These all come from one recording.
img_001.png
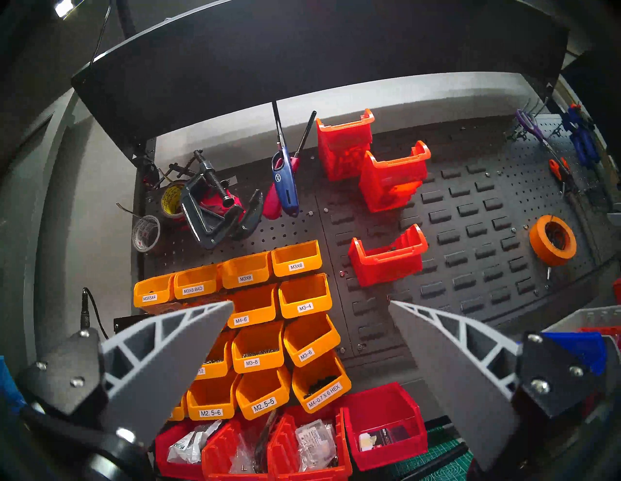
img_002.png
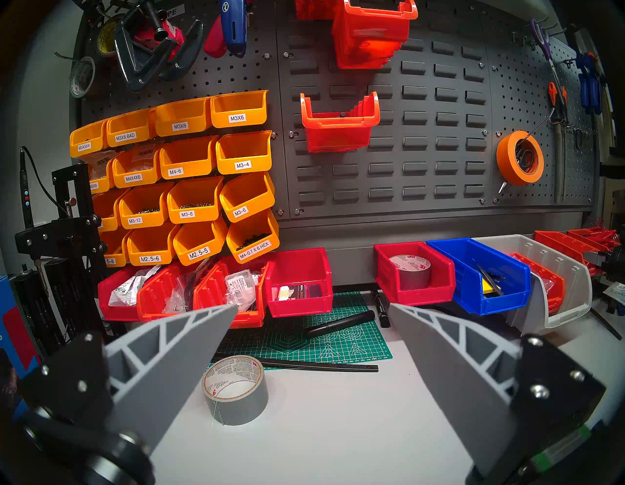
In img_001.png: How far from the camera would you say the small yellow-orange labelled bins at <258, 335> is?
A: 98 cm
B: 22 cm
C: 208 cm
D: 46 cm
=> D: 46 cm
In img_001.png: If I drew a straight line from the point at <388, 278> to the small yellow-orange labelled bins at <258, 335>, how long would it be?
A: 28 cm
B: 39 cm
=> A: 28 cm
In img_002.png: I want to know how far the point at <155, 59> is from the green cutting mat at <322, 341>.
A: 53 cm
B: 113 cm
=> A: 53 cm
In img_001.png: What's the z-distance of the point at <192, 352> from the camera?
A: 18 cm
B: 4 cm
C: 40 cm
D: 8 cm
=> D: 8 cm
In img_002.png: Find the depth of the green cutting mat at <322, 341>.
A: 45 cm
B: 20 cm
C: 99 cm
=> A: 45 cm
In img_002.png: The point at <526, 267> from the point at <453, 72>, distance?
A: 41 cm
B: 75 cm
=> A: 41 cm
